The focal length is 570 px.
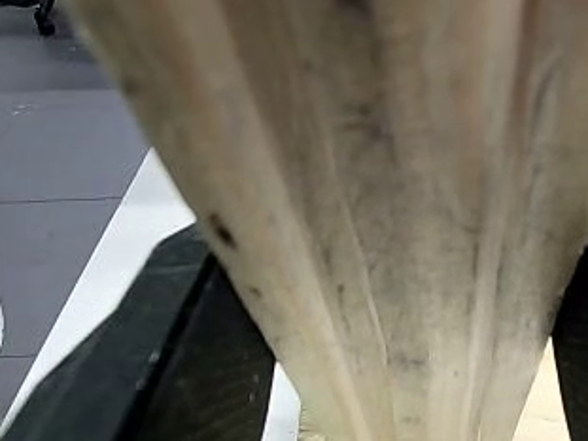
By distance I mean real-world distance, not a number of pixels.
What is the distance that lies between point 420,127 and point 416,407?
2.10 inches

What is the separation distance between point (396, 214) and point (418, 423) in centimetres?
5.0

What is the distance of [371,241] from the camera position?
0.06m

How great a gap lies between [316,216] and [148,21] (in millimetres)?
24

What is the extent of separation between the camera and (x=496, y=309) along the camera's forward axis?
0.226ft

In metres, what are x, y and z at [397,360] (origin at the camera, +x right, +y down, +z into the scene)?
(0.014, 0.019, 0.078)

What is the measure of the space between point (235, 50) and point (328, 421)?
7.2 centimetres

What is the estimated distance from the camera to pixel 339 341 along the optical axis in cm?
7.6

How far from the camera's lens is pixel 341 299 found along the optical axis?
0.07m

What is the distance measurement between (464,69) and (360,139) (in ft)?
0.04

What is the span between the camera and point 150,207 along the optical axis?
0.41 metres

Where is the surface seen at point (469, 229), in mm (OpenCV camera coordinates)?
(19, 1, 59)

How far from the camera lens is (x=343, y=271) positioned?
2.55 inches

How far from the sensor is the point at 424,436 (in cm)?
9.9

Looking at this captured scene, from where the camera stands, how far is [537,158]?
0.05 meters

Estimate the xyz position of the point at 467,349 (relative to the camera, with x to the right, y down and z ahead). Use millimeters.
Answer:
(23, 17, 75)

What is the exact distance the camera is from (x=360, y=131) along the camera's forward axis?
5.3 centimetres
